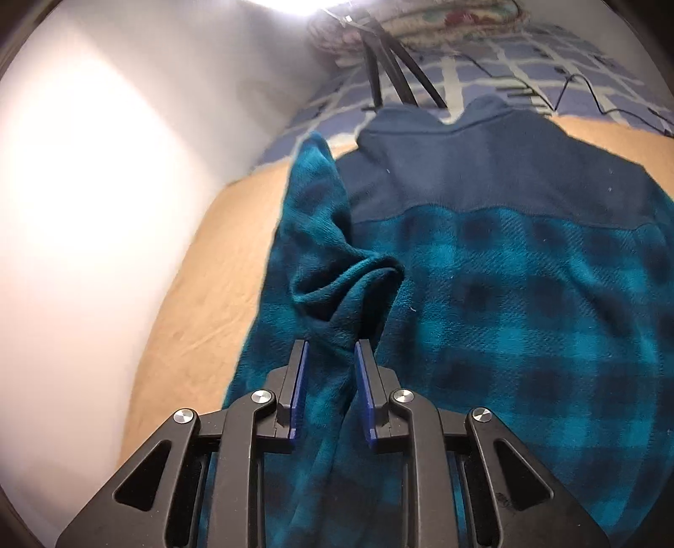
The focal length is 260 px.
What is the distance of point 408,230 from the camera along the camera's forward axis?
195 mm

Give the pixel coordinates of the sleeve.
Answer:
(316, 219)

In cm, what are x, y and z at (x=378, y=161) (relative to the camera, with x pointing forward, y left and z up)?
(26.0, -5.2, 12.9)

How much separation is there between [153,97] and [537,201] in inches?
23.18

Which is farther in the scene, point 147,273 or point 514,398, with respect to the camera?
point 147,273

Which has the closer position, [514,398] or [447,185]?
[514,398]

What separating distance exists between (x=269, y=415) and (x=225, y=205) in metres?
0.436

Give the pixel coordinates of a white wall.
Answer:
[105, 211]

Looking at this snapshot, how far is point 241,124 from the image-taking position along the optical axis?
0.496 meters

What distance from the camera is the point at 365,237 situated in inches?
8.74

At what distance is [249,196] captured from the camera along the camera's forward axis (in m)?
0.396

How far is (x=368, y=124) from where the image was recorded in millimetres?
280

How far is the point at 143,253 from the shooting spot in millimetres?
382

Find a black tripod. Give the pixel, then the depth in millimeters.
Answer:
(387, 63), 232 millimeters

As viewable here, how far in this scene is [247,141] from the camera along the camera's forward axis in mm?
518

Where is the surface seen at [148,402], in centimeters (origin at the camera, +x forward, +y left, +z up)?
(30.5, 28.7, -19.0)

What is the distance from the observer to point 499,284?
0.457ft

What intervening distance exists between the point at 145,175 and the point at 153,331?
0.281 meters

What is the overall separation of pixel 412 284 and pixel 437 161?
0.121 meters

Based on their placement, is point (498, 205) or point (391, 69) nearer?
point (498, 205)
